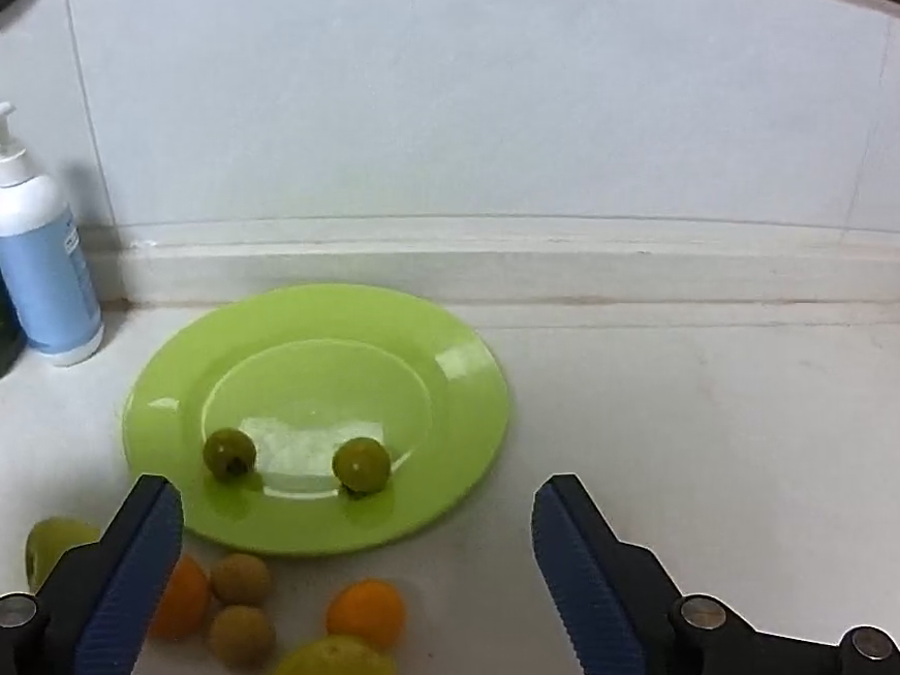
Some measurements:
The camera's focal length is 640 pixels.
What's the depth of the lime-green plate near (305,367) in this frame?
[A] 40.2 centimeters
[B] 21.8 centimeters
[A] 40.2 centimeters

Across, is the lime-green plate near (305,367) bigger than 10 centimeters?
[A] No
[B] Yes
[B] Yes

